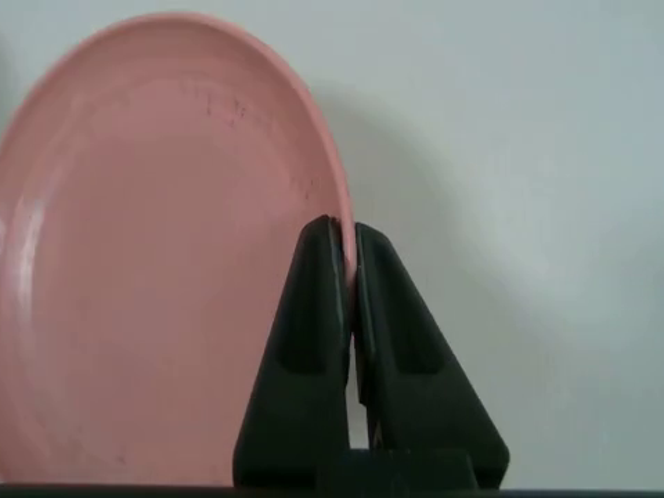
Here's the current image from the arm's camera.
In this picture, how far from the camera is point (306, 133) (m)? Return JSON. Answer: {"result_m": 0.134}
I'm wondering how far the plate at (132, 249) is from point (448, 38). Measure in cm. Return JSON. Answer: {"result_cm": 18.7}
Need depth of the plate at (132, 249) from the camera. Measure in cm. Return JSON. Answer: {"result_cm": 17.4}
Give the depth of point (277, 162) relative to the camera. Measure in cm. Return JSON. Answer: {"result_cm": 14.8}
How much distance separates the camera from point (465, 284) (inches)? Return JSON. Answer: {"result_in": 7.7}
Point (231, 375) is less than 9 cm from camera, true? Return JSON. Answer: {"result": false}
